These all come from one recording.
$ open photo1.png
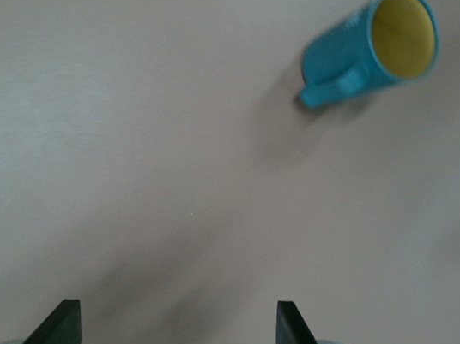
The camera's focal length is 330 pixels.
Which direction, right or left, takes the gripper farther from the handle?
left

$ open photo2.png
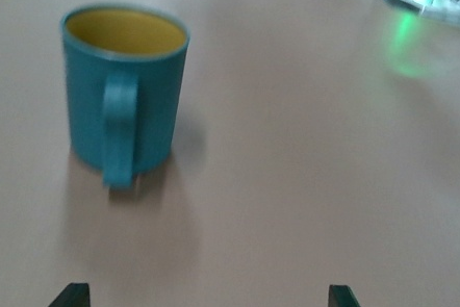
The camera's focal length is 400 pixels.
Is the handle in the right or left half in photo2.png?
left

